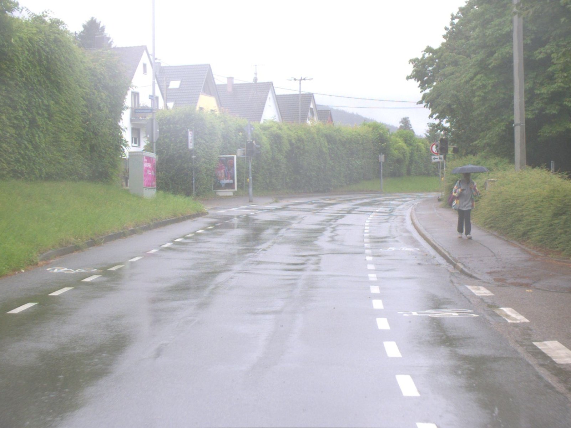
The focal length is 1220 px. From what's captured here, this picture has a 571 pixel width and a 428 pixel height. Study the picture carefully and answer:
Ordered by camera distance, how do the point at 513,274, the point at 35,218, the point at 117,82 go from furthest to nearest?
1. the point at 117,82
2. the point at 35,218
3. the point at 513,274

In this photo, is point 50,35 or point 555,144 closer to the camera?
point 50,35

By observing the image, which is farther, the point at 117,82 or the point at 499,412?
the point at 117,82

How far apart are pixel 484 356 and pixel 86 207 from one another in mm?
20942

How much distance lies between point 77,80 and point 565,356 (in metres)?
26.5

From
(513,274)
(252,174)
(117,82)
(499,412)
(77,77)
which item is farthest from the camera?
(252,174)

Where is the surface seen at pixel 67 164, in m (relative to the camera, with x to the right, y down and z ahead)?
(-6.44, -1.45, 36.15)

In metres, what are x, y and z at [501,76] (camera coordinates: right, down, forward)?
(8.57, -5.39, 48.38)

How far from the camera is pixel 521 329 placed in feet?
42.2

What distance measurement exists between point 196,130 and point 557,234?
3692 cm

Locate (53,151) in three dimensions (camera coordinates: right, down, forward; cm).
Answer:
(-651, -173, 3428)

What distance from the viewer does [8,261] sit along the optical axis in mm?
18880

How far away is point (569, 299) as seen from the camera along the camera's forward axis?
1593cm

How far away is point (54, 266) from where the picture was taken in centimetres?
2051

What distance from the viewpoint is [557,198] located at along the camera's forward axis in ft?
80.0

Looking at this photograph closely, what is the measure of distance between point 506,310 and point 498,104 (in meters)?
37.0

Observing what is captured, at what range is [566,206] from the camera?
73.7 feet

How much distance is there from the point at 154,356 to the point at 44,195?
64.3 feet

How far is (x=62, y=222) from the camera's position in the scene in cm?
2575

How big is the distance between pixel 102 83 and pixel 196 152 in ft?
58.9

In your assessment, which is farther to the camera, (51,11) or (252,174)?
(252,174)

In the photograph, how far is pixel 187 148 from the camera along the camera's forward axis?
190 ft

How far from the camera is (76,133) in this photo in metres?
36.2
